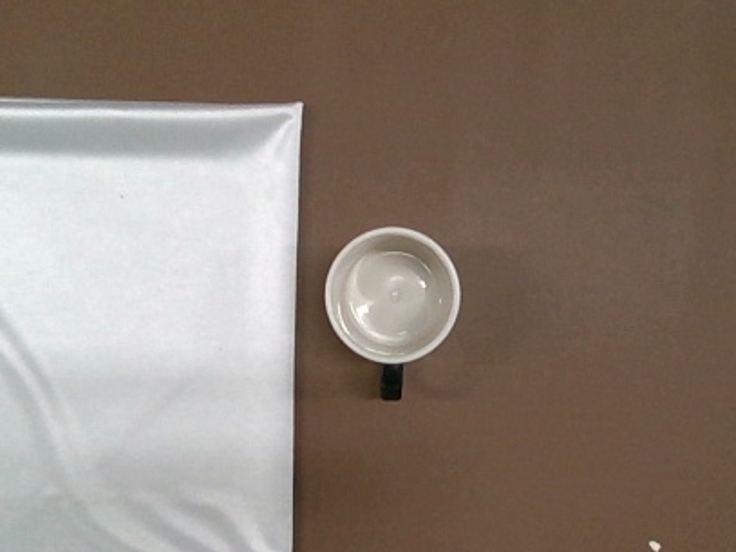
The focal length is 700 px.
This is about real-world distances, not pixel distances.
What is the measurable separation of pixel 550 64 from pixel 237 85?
10.06 inches

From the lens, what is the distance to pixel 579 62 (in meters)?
0.575

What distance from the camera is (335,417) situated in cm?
57.7

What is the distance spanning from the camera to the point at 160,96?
59.6 cm

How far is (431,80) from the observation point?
582 millimetres

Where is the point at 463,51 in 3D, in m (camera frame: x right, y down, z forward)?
(0.078, -0.181, 0.582)

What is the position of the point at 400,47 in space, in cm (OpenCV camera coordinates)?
(2.7, -18.4, 58.5)

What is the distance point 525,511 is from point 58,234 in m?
0.451

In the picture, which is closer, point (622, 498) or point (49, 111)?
point (622, 498)

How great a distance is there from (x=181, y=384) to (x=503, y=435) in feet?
0.888

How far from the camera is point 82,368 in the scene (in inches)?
23.19

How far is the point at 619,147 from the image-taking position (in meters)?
0.570

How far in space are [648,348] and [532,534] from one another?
0.595 feet

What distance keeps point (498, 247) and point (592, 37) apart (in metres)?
0.185

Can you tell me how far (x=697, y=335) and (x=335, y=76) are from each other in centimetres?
36.3

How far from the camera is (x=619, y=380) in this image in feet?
1.843

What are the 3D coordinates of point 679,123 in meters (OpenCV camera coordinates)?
(0.252, -0.122, 0.567)

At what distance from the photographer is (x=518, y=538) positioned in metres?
0.562

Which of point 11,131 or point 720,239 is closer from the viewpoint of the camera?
point 720,239

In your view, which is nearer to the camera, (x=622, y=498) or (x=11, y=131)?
(x=622, y=498)

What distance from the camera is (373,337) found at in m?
0.572
